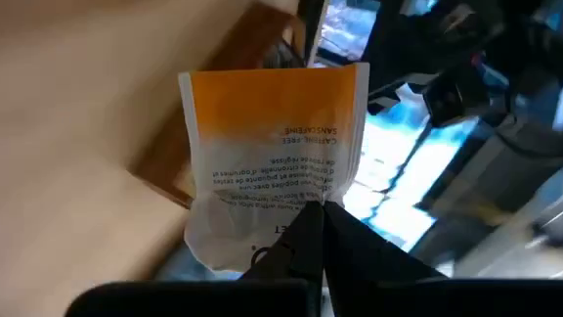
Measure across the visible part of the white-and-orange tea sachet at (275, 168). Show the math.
Actual size ≈ 6.4 cm
Endpoints: (191, 171), (357, 166)
Size in the image = √((357 - 191)² + (171 - 166)²) = 166 px
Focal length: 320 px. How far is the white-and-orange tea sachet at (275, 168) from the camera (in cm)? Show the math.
Depth = focal length × actual size / size in the image = 320 × 6.4 / 166 = 12.3 cm
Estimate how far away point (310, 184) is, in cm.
12.0
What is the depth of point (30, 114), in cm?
18.1
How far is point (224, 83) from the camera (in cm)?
11.8
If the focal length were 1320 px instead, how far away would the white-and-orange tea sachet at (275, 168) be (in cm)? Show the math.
Depth = focal length × actual size / size in the image = 1320 × 6.4 / 166 = 50.9 cm
